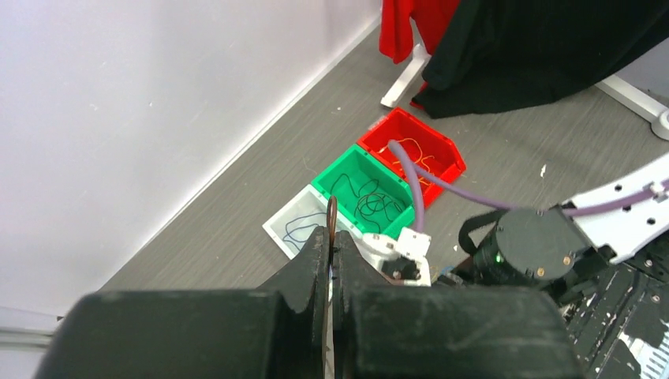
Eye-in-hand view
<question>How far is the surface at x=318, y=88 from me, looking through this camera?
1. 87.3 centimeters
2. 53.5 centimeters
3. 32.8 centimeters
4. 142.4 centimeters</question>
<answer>1.</answer>
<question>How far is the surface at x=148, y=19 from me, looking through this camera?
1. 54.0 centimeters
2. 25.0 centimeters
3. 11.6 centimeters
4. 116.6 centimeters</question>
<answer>1.</answer>
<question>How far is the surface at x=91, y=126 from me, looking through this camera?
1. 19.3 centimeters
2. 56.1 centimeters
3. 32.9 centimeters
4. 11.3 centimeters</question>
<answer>2.</answer>
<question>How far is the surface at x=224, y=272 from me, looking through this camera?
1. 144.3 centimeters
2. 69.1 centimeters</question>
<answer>2.</answer>
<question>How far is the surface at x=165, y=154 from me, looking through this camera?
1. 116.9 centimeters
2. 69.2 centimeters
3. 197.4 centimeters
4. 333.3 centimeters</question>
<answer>2.</answer>
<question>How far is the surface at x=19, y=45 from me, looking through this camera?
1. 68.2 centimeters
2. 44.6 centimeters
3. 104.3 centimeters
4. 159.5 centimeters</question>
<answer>2.</answer>
